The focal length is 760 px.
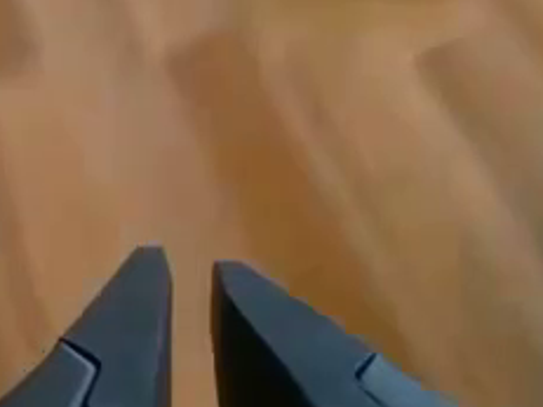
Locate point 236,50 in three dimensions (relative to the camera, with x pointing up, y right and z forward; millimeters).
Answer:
(63, -15, 316)

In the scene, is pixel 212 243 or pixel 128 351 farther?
pixel 212 243

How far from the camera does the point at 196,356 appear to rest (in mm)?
269

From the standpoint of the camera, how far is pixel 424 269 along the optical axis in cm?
28.6

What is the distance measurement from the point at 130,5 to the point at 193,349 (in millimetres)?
149

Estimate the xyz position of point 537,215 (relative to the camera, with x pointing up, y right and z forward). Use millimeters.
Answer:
(-4, 93, 296)

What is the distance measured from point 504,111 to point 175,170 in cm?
12.8

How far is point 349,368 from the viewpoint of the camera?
76 mm

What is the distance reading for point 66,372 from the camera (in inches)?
2.71

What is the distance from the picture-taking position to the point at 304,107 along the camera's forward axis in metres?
0.31

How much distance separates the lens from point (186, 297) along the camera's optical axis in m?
0.28

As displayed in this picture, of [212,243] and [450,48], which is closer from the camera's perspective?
[212,243]

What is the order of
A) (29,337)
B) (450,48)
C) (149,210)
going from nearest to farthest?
(29,337), (149,210), (450,48)

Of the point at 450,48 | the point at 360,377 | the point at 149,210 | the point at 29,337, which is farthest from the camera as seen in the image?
the point at 450,48

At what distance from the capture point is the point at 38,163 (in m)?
0.29

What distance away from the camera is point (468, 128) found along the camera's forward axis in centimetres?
30.8

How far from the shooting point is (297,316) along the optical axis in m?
0.09

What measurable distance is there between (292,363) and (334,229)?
0.705 feet

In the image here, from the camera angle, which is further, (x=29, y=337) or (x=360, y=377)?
(x=29, y=337)

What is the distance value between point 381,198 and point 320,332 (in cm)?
21.4

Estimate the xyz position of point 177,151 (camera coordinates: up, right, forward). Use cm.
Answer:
(2.0, -3.7, 29.7)

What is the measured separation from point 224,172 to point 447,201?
8.2 centimetres

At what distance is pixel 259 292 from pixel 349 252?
195mm
